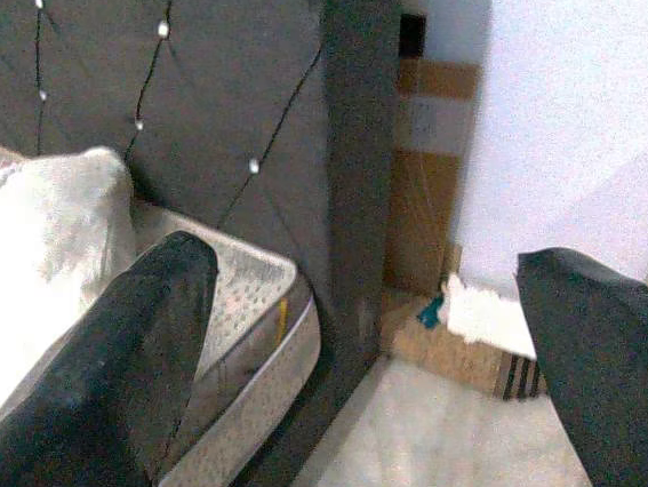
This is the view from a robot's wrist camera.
Is it the brown box at (x=429, y=185) or the point at (x=490, y=485) that's farther from the camera?

Comparing how far the brown box at (x=429, y=185) and the point at (x=490, y=485) are from the camera, the farther is the brown box at (x=429, y=185).

closest to cam between the point at (x=644, y=341) and the point at (x=290, y=430)?

From the camera's viewpoint, the closer of the point at (x=644, y=341) and the point at (x=290, y=430) is the point at (x=644, y=341).

distance from camera to the point at (x=192, y=468)?

Measured from the camera, the point at (x=192, y=468) is 54.6 centimeters away.

